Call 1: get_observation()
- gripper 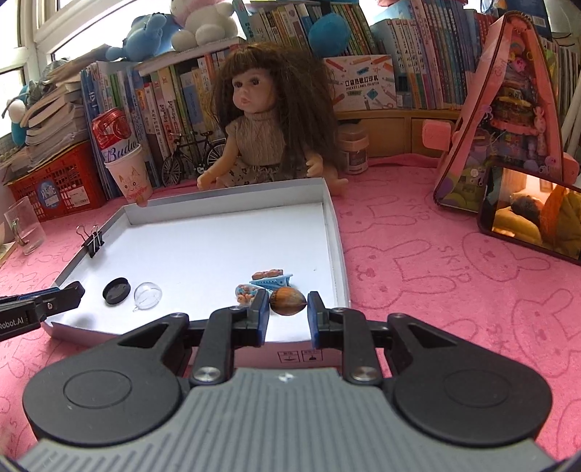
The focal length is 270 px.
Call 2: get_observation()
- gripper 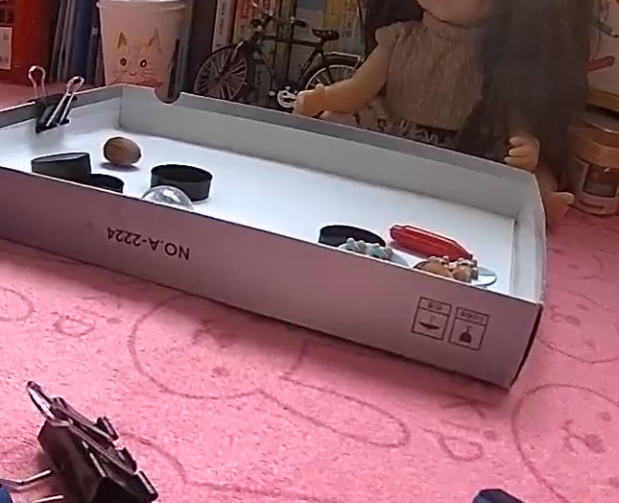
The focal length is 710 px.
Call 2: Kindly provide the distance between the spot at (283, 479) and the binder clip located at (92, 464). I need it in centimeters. Around 5.6 centimeters.
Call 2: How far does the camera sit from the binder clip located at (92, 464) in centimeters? Estimated at 16.7 centimeters.
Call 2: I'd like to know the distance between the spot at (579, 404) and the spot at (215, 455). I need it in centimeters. Approximately 14.7 centimeters.
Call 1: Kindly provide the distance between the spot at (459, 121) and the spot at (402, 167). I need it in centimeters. I'd say 14.3 centimeters.
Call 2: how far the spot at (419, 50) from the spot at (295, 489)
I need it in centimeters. Best guess: 41.1 centimeters.
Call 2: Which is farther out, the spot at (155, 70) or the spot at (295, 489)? Probably the spot at (155, 70).
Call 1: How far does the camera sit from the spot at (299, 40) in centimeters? It's roughly 40.7 centimeters from the lens.
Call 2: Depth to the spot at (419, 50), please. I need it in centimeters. Close to 52.8 centimeters.
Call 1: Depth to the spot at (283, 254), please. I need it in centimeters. About 26.8 centimeters.
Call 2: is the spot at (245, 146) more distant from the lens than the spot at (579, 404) yes
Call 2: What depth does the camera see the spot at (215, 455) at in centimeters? 20.0 centimeters from the camera.
